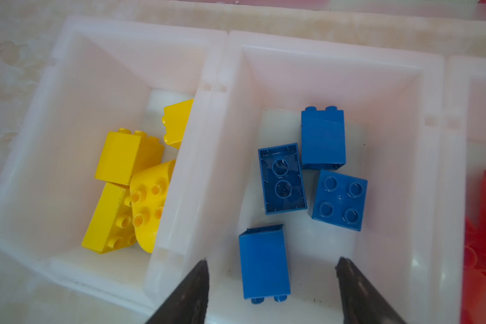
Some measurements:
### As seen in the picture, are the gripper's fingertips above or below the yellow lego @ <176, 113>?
below

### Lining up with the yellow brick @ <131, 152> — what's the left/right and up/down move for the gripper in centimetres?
left by 11.4; up by 1.4

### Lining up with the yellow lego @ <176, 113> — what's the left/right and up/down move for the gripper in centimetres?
left by 7.8; up by 4.1

